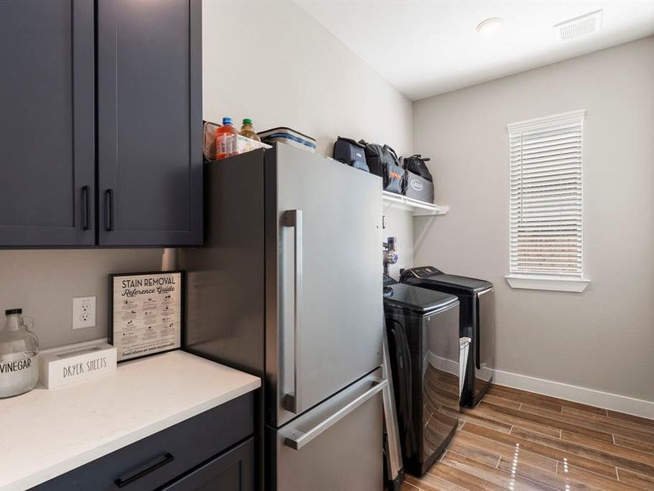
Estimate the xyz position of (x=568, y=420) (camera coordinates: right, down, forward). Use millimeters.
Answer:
(1743, 1259, 2471)

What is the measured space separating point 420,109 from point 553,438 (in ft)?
9.88

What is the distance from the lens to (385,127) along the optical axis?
3148mm

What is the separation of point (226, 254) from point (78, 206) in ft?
1.57

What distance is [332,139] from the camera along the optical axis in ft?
8.19

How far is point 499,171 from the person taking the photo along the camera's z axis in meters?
3.09

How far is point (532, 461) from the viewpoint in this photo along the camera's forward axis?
6.57 ft

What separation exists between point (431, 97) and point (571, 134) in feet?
4.30

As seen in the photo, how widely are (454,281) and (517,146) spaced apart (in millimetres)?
1315

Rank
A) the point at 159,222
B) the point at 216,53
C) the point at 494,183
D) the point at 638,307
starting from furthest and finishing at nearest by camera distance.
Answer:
the point at 494,183 → the point at 638,307 → the point at 216,53 → the point at 159,222

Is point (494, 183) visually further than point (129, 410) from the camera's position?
Yes

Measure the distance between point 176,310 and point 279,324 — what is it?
60 cm

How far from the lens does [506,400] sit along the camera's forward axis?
110 inches

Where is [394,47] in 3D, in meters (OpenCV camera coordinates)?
(0.51, -1.50, 2.62)

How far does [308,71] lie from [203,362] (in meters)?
1.90

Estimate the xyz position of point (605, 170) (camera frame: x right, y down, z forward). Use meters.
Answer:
(2.14, -0.58, 2.63)

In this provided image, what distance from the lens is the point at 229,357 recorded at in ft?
4.28

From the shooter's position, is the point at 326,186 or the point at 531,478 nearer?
the point at 326,186

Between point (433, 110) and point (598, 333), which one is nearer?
point (598, 333)

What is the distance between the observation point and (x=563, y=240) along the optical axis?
2.80 meters

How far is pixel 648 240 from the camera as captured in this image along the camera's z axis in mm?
2486

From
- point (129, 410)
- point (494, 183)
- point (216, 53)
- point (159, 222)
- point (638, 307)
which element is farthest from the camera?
point (494, 183)

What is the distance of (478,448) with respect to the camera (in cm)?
215
